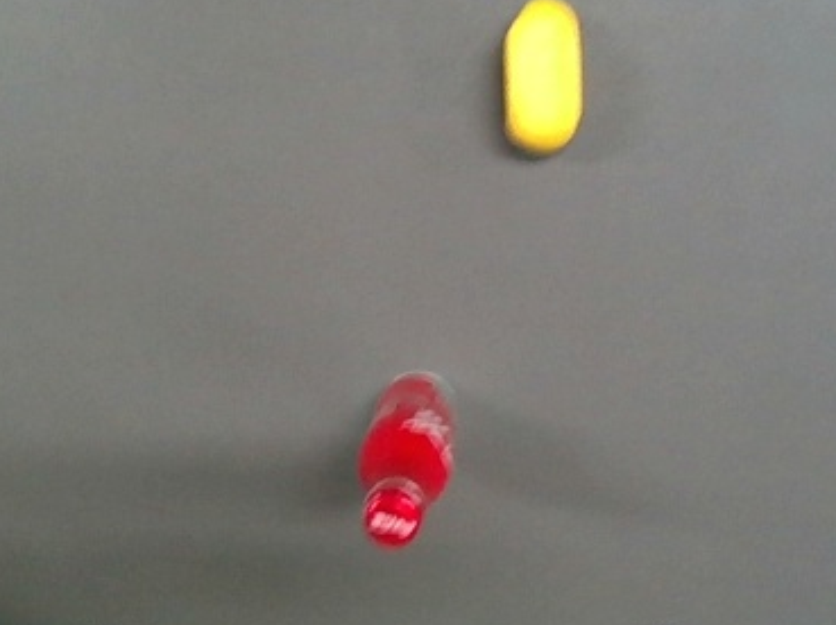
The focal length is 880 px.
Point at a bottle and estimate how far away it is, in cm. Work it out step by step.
Position in the image: (404, 465)
Edge pixels: (361, 459), (451, 459)
Apparent span = 451 - 361 = 90 px
Actual span: about 5.0 cm
Depth = focal length * actual span / apparent span = 880 * 5.0 / 90 = 48.9 cm
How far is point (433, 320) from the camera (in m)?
0.58
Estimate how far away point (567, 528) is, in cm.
60.4
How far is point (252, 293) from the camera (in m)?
0.58
